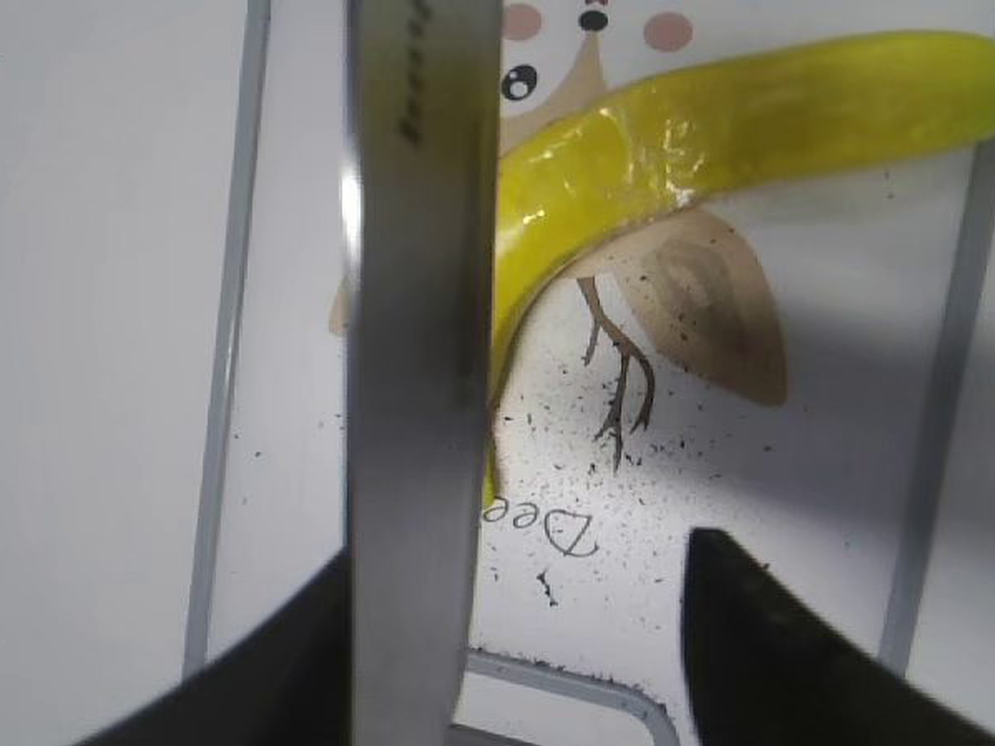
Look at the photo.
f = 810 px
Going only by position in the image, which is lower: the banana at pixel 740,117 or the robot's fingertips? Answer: In the image, the robot's fingertips appear lower than the banana at pixel 740,117.
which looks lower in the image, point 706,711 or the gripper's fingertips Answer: In the image, point 706,711 appears lower than the gripper's fingertips.
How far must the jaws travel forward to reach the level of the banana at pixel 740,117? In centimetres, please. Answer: Measured along the approach axis, the fingertips are short of the banana at pixel 740,117 by 10.7 centimetres.
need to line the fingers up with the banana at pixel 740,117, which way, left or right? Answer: Horizontally, the banana at pixel 740,117 is offset from the gripper to the right.
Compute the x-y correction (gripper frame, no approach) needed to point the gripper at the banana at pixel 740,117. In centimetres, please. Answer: The in-plane displacement from the gripper axis to the banana at pixel 740,117 amounts to 4.9 centimetres right and 6.1 centimetres up.
